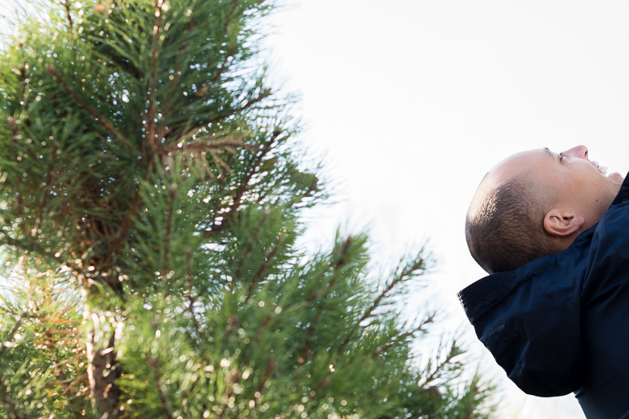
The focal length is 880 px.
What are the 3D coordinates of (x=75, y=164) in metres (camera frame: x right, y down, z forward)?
(-0.74, -0.14, 2.81)

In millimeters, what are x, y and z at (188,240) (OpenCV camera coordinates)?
(-358, 85, 2577)

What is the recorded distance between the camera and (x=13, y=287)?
290cm

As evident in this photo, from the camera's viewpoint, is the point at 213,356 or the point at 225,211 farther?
the point at 225,211

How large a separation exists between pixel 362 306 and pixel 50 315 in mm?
990

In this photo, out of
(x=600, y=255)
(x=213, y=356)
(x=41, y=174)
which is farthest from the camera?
(x=41, y=174)

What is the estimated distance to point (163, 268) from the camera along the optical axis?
261cm

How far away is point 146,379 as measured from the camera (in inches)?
91.8

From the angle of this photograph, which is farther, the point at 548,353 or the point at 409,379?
the point at 409,379

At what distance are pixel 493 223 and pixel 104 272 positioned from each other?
149cm

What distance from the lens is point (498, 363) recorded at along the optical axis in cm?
191

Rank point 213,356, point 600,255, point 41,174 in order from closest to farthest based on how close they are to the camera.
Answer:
point 600,255 < point 213,356 < point 41,174

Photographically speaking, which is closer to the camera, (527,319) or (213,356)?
(527,319)

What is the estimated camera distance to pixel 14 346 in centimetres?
268

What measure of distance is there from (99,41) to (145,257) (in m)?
0.76

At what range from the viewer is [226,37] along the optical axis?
2948 millimetres

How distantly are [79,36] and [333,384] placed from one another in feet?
4.79

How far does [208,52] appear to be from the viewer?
2.95m

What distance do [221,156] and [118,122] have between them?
351 millimetres

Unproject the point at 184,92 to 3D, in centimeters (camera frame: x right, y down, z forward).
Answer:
(-43, -39, 296)

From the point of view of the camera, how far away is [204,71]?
2.97 metres

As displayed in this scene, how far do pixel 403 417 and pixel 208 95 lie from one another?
1247 mm

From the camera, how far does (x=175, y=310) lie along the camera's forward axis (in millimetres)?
2549
